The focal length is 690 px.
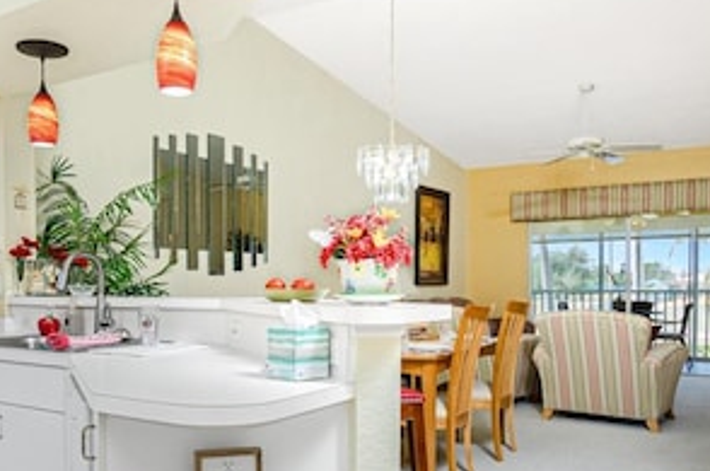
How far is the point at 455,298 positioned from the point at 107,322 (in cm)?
611

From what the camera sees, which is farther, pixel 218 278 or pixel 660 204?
pixel 660 204

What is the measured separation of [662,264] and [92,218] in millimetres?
7770

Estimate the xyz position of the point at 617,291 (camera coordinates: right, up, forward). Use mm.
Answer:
(3295, -754, 9325)

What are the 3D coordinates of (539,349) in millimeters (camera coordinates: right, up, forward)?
(1446, -933, 5712)

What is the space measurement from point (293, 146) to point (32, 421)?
378 centimetres

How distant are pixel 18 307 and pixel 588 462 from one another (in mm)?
3511

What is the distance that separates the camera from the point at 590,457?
14.9 ft

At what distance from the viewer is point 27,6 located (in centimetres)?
246

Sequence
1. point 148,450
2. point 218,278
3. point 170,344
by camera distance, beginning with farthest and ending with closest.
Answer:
1. point 218,278
2. point 170,344
3. point 148,450

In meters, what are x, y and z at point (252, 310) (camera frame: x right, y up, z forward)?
(-0.37, -0.27, 2.38)

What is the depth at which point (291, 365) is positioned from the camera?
6.02 feet

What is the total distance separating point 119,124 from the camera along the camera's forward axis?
414 cm

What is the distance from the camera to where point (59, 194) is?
11.8 feet

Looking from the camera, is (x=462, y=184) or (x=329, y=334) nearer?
(x=329, y=334)

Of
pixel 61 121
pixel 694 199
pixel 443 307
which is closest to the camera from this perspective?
pixel 443 307

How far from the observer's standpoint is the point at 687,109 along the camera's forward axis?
721 cm

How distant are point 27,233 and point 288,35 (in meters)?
3.18

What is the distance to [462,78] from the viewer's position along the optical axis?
6.83 metres

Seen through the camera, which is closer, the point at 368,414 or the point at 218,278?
the point at 368,414

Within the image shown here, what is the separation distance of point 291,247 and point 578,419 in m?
2.72

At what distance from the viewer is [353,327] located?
1.83 metres

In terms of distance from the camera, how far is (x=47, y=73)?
322 centimetres
